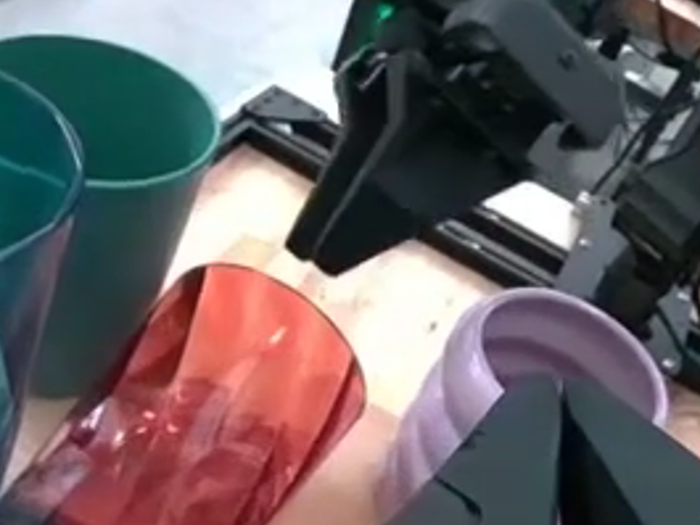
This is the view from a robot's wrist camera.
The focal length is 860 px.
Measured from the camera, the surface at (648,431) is 0.082 m away.
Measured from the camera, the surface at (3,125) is 0.243 m away.
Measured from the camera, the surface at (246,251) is 0.658 m away.
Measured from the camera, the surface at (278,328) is 0.329 m away.
